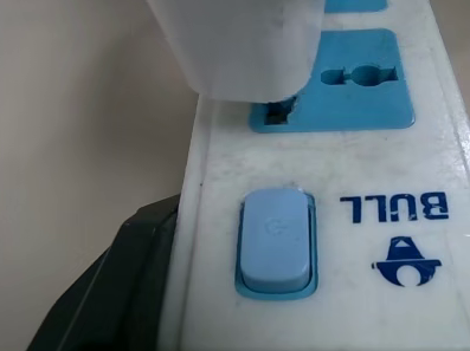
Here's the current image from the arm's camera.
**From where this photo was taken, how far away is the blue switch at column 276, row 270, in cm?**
Around 7.0 centimetres.

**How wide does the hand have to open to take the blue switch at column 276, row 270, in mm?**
Around 11 millimetres.

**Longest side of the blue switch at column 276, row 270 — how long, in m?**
Around 0.019 metres.

